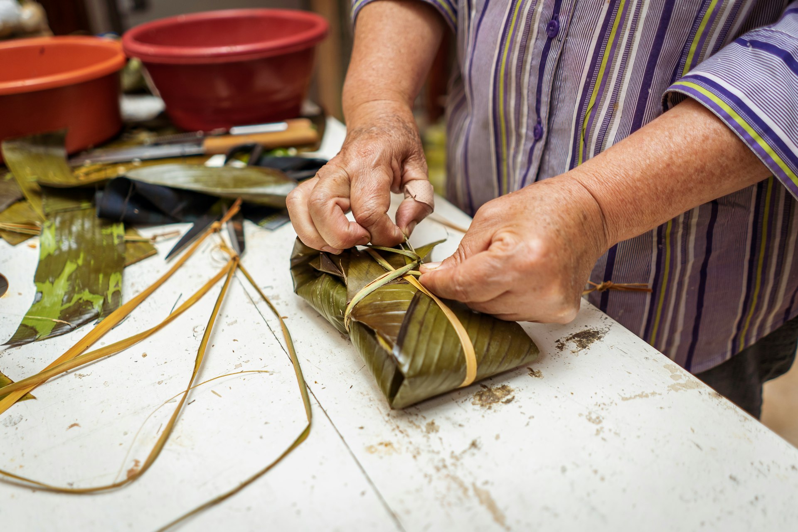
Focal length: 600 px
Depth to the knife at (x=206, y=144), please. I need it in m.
Close to 0.750 m.

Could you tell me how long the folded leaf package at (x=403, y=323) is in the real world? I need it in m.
around 0.177 m

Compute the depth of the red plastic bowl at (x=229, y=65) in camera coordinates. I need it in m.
Depth: 0.733 m.

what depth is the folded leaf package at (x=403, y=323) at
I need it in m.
0.422 m from the camera.

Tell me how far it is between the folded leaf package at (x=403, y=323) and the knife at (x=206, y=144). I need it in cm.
Roughly 45.2 cm.

